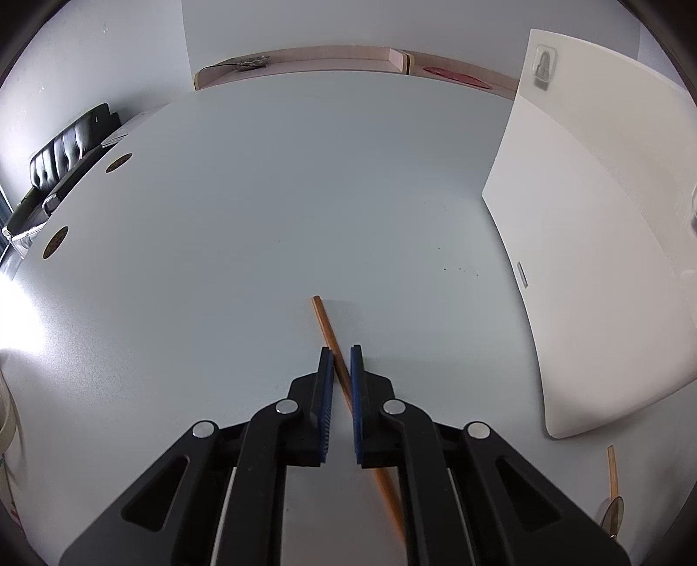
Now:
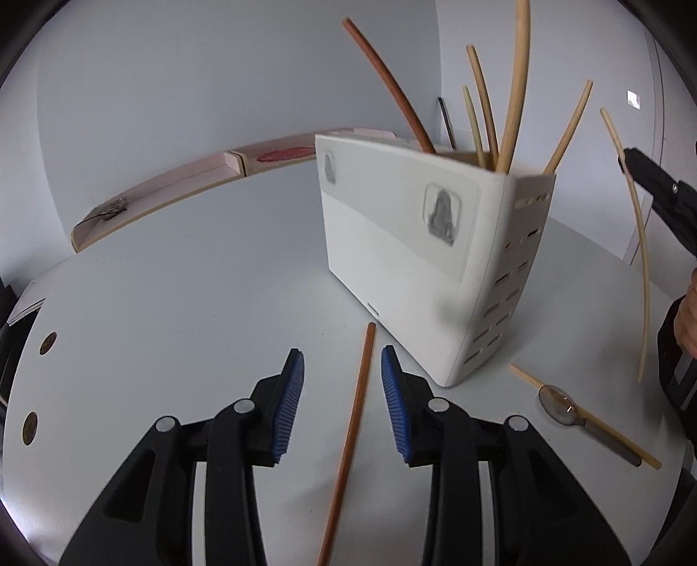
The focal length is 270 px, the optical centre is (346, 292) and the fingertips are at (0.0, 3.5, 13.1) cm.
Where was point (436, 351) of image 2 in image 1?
[571, 385]
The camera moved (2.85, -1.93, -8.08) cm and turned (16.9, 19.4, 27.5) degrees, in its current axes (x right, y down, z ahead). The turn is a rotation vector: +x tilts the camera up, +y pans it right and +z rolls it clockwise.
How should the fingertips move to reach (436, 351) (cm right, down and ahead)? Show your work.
In image 1: (571, 385)
Lens distortion: too large to triangulate
Estimated depth ≈ 19.0 cm
Right of the camera ≈ 6.7 cm
Down from the camera ≈ 4.4 cm
Offset = (right, down, depth) - fingertips = (6.7, 4.4, 19.0) - (0.0, 3.5, 13.1) = (6.7, 0.9, 5.9) cm
Would the fingertips close on that exact spot? no
